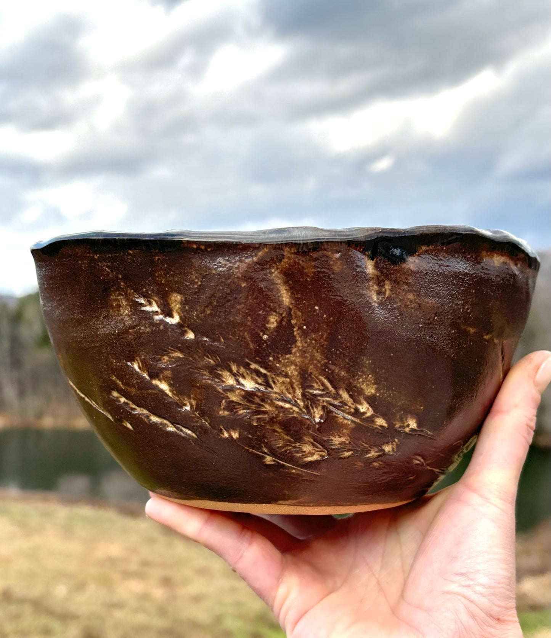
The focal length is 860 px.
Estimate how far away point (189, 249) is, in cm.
31.4
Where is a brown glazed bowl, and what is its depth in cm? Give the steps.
Pixel: (288, 356)
Opposite edges: (58, 356), (510, 356)
Apparent span = 510 − 58 = 452 px
Real span ≈ 17.3 cm
Depth = focal length × real span / apparent span = 860 × 17.3 / 452 = 32.9 cm
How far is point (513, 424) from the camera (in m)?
0.37
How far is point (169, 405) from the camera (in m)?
0.34
